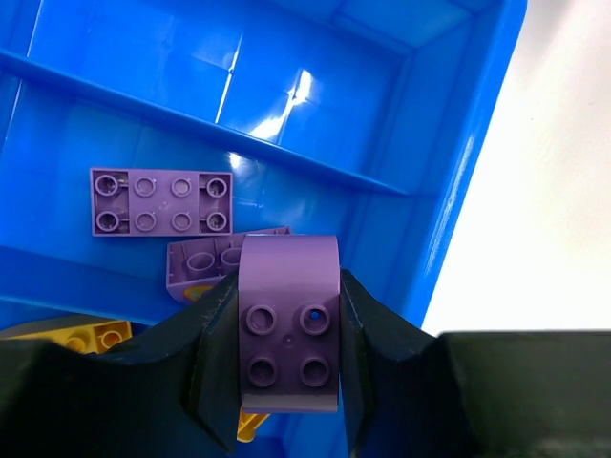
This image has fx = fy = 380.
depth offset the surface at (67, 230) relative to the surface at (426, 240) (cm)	2.4
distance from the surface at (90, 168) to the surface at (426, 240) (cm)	15.9
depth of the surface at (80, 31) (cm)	17.4
